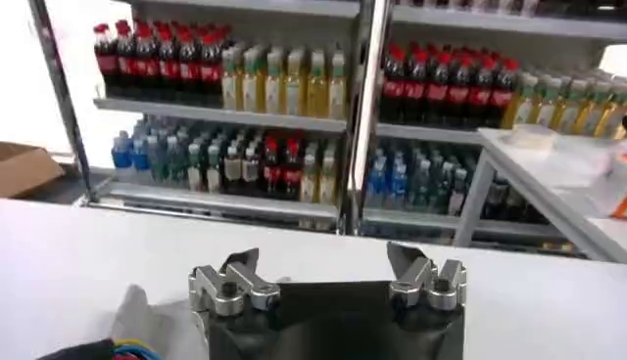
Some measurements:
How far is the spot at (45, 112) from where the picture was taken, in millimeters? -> 1850 mm
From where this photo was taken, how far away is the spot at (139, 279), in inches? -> 12.9 in
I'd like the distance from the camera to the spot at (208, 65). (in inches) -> 42.2 in
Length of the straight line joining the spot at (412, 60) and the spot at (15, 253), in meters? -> 1.066 m
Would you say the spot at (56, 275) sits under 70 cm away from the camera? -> yes
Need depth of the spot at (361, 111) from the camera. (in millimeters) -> 968 mm
